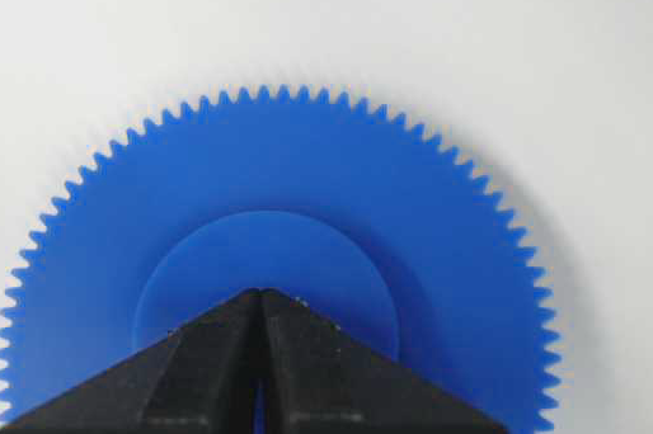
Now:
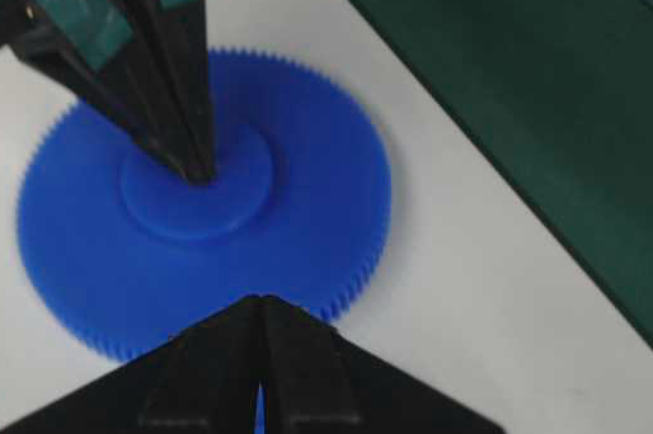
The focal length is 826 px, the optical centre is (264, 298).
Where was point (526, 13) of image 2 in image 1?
out of view
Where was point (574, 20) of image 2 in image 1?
out of view
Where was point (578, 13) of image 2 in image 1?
out of view
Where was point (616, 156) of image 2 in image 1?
out of view
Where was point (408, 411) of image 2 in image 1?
on the gripper
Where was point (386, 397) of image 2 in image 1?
on the gripper
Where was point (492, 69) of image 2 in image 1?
out of view
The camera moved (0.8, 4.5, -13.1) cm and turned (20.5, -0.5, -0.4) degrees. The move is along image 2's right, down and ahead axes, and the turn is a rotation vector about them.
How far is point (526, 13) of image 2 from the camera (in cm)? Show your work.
Match in image 1: out of view, so can't triangulate
Depth by eye ≈ 39.4 cm
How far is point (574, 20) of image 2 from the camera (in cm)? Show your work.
Match in image 1: out of view, so can't triangulate
Depth by eye ≈ 38.9 cm
